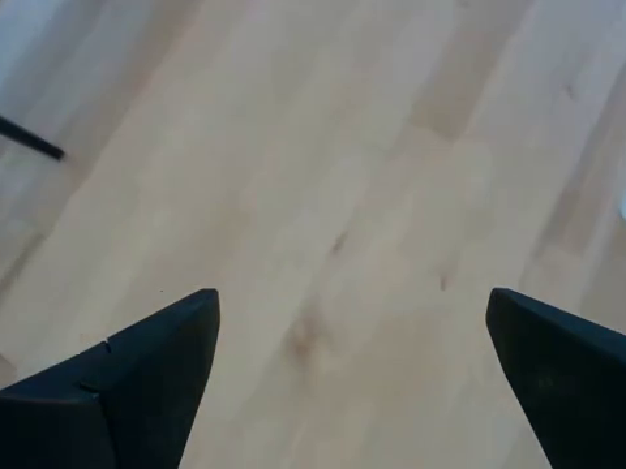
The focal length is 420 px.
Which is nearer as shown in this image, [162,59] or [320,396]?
[320,396]

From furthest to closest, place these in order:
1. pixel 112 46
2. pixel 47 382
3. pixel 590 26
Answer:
1. pixel 112 46
2. pixel 590 26
3. pixel 47 382

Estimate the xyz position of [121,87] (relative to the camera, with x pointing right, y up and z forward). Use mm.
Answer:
(-186, 143, 409)

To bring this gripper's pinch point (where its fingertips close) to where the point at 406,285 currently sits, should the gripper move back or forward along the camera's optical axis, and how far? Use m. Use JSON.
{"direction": "forward", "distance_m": 0.229}

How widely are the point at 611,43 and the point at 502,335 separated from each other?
38.9 cm

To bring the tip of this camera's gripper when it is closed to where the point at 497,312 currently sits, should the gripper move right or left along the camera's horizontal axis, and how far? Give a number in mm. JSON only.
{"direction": "right", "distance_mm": 35}

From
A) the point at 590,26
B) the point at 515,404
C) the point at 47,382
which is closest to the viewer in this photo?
the point at 47,382

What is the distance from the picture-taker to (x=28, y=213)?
1.288 ft

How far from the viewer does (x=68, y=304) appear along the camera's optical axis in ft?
1.210

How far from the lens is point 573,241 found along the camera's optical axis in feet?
1.088

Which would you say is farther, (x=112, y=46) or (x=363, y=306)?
(x=112, y=46)

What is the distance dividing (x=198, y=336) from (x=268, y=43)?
1.217 feet

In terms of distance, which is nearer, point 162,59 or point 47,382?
point 47,382

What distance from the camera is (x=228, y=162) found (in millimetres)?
380

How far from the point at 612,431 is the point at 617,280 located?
0.318m

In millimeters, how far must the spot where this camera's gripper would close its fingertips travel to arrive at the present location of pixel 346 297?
236

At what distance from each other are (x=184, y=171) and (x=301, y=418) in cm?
23.5

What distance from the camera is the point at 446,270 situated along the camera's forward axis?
33.8 cm

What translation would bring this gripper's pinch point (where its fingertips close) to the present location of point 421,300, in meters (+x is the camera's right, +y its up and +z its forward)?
(0.076, -0.032, 0.226)

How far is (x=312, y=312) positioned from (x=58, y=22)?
39.8 cm

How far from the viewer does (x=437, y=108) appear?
36.7cm

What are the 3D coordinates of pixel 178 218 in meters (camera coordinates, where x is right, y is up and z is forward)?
(-0.120, 0.014, 0.374)

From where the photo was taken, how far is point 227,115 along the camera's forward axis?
390 millimetres

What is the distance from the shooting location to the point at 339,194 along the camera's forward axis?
361 mm

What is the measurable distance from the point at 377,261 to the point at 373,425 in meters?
0.127

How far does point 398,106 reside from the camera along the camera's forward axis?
372mm

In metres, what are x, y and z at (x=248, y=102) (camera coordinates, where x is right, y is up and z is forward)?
(-0.060, 0.122, 0.390)
